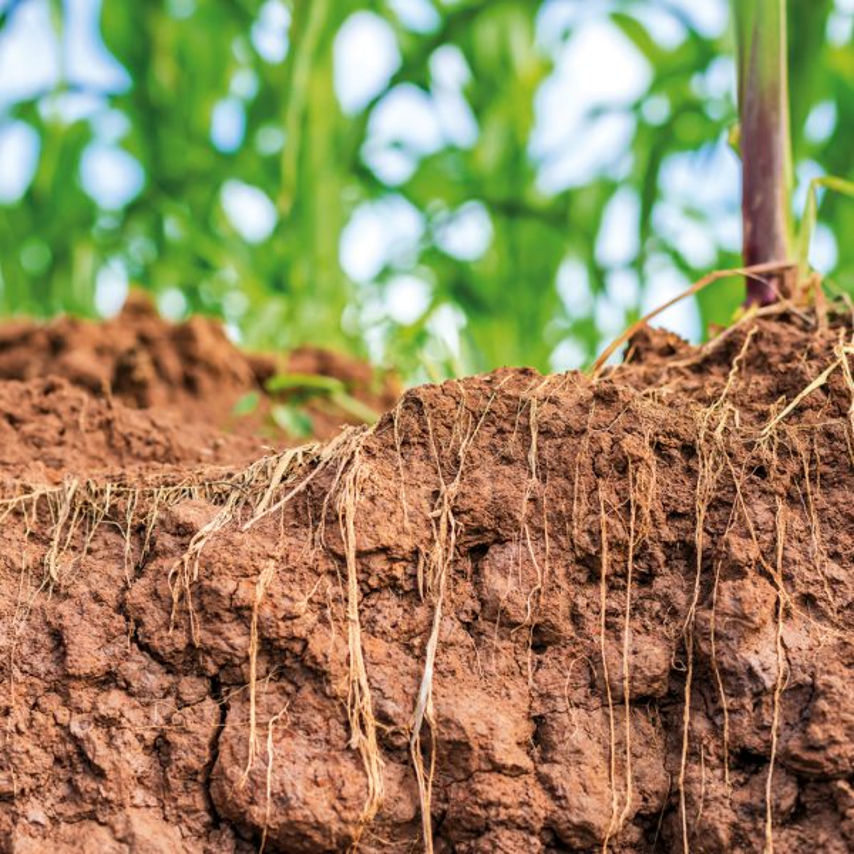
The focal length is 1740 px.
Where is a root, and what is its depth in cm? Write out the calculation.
Pixel: (355, 646)
Edge pixels: (355, 441), (355, 849)
Size in pixels = 849 - 441 = 408 px
Real size ≈ 20.7 cm
Depth = focal length * real size / size in pixels = 1740 * 20.7 / 408 = 88.3 cm
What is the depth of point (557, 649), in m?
0.91
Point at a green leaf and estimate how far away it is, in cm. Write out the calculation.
Pixel: (305, 383)
Edge pixels: (266, 382), (343, 385)
Size in pixels = sqrt((343 - 266)^2 + (385 - 382)^2) = 77 px
Real size ≈ 5.9 cm
Depth = focal length * real size / size in pixels = 1740 * 5.9 / 77 = 133.3 cm
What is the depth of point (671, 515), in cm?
93.4
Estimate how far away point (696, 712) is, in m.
0.90
